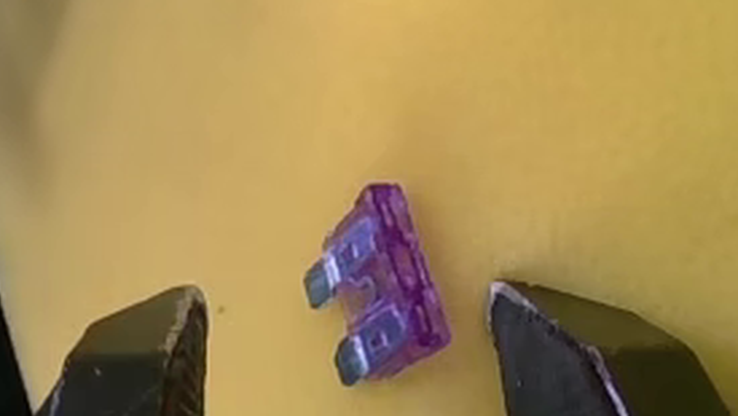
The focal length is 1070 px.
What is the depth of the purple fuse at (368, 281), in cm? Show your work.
Real span ≈ 1.7 cm
Endpoints: (346, 216), (399, 371)
Span in the image = sqrt((399 - 346)^2 + (371 - 216)^2) = 164 px
Depth = focal length * real span / span in the image = 1070 * 1.7 / 164 = 11.1 cm
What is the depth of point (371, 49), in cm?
12.0
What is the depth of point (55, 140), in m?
0.200
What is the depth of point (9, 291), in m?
0.226
